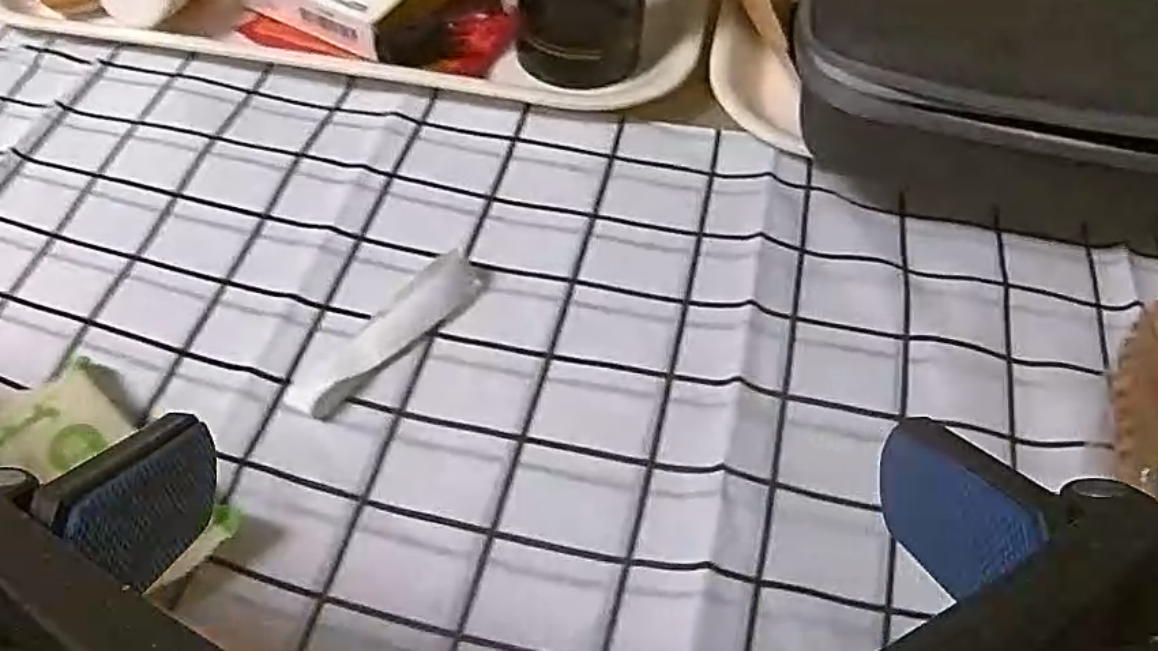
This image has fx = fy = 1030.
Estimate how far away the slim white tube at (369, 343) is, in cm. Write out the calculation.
Physical span ~ 9.2 cm
Edges: (291, 406), (469, 264)
Span in the image = sqrt((469 - 291)**2 + (406 - 264)**2) = 228 px
Distance = focal length * physical span / span in the image = 1030 * 9.2 / 228 = 41.6 cm
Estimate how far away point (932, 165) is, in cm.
42.0
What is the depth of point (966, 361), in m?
0.39
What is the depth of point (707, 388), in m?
0.38
